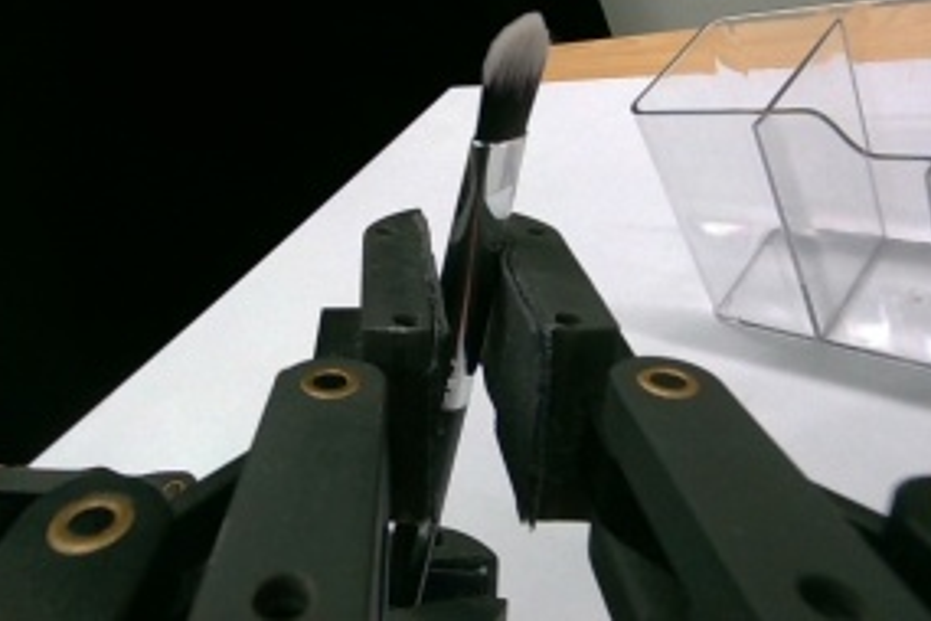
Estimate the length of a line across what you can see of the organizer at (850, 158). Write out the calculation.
Actual size ≈ 11.2 cm
Edges: (859, 1), (859, 348)
Apparent size = 348 − 1 = 347 px
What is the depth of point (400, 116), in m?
1.573
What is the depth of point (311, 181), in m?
1.462
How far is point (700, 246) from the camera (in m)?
0.259
